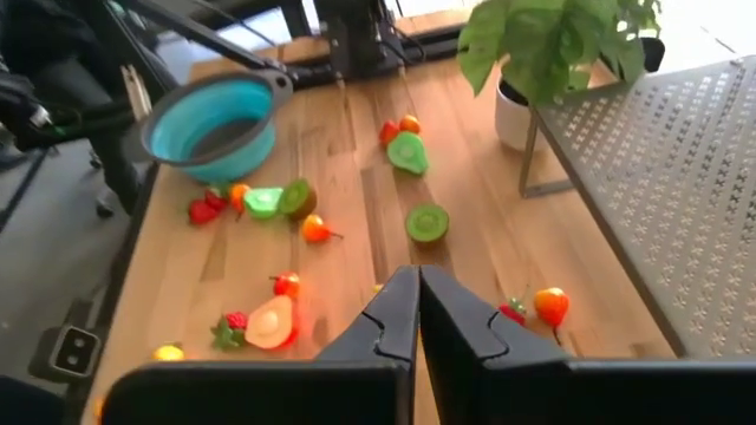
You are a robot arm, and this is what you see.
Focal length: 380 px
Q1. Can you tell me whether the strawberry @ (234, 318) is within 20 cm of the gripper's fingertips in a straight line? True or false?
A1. false

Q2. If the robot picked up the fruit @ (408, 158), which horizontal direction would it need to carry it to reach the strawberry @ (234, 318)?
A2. left

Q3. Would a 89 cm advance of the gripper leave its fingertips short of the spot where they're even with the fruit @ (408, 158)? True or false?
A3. false

